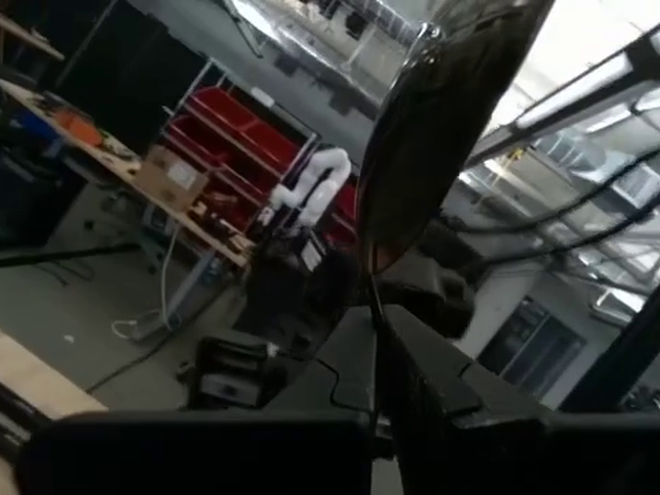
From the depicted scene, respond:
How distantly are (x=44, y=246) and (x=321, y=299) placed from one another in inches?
128.66

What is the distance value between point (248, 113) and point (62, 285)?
249.6 centimetres

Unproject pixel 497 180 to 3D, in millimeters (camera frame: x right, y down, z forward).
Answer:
(1790, -713, 4718)

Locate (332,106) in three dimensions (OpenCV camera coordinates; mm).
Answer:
(25, -1449, 4595)

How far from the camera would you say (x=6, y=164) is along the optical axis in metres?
2.580

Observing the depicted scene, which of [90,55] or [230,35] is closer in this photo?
[90,55]

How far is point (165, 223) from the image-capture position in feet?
12.992

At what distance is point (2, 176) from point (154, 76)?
2.098m

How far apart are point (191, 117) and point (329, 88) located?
1.404m

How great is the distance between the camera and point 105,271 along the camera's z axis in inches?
130.14

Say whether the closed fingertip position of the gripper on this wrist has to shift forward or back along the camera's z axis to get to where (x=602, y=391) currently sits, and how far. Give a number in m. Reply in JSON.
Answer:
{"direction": "forward", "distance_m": 0.388}

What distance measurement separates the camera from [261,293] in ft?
1.914

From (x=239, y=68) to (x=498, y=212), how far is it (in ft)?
10.289

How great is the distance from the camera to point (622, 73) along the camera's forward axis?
2.474 m

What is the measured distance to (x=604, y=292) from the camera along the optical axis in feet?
15.582

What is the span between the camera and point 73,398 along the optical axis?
719mm

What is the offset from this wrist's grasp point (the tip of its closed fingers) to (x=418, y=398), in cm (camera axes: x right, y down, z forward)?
(0.1, 0.4, -3.8)

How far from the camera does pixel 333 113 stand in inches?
180.91

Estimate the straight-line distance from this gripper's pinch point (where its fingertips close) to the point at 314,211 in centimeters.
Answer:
259.6

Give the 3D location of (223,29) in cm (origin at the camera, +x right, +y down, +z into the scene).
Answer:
(-110.0, -225.5, 463.4)

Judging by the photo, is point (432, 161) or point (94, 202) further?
point (94, 202)

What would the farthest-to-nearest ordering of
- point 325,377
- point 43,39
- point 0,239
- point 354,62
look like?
point 354,62 > point 43,39 > point 0,239 > point 325,377

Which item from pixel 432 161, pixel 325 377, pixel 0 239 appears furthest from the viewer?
pixel 0 239

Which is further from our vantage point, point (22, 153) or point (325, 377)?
point (22, 153)

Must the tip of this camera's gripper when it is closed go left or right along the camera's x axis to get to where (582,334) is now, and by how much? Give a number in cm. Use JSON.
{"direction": "right", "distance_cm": 275.3}

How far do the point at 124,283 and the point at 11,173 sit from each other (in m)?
1.059

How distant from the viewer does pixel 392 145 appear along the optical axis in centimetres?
9.6
